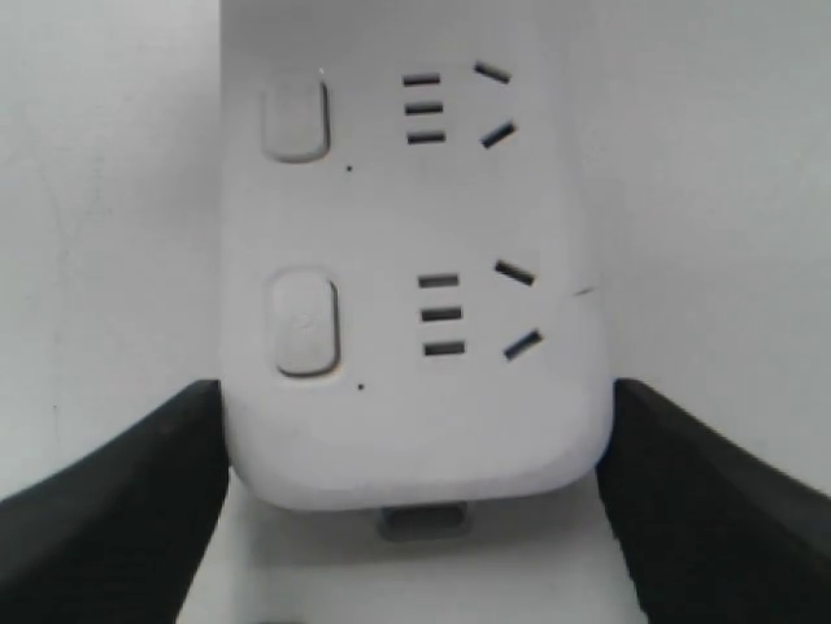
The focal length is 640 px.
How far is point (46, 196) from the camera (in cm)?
15.2
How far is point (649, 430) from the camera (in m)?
0.101
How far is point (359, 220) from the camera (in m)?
0.119
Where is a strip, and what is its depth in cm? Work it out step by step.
Pixel: (416, 391)
Edge pixels: (222, 255), (590, 255)
Span in pixels = 590 - 222 = 368 px
True span ≈ 6.8 cm
Distance = focal length × true span / span in pixels = 640 × 6.8 / 368 = 11.8 cm
